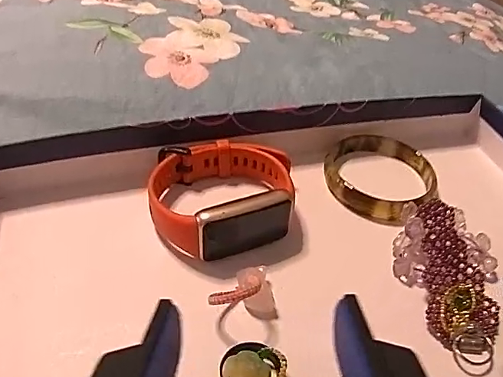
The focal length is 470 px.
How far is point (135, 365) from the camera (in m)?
0.089
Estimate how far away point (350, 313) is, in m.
0.109
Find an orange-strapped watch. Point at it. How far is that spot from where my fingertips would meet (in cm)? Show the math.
Where the fingertips would meet: pixel (255, 313), depth: about 13.1 cm
Orange-strapped watch: pixel (248, 223), depth: about 19.3 cm
Forward = object depth - fingertip depth = 19.3 - 13.1 = 6.2 cm
Right of the fingertips: about -0.3 cm
Down from the fingertips: about -2.1 cm
Total distance = sqrt(forward^2 + right^2 + down^2) = sqrt(6.2^2 + (-0.3)^2 + (-2.1)^2) = 6.6 cm
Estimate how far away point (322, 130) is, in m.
0.253
